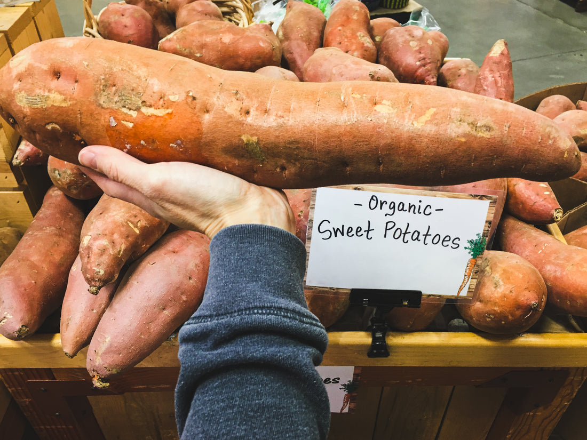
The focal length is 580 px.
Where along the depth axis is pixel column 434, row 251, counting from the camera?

20.1 inches.

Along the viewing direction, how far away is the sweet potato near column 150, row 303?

20.2 inches.

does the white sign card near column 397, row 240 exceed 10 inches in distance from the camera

Yep.

